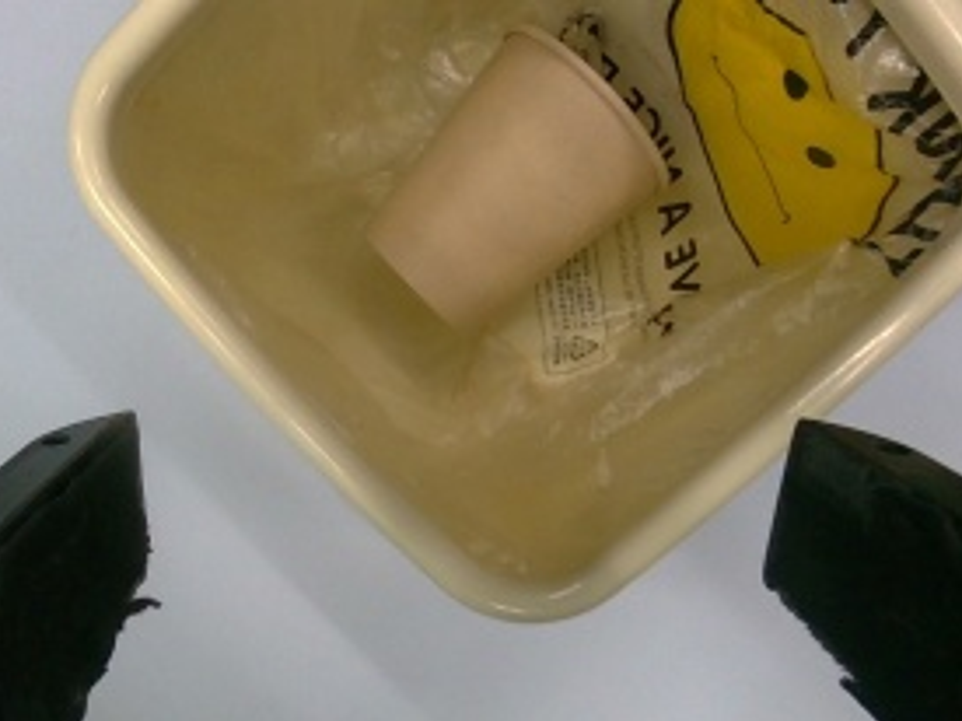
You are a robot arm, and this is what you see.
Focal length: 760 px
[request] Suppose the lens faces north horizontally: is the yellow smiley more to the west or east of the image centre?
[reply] east
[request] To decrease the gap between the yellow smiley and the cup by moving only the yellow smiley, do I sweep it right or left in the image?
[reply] left
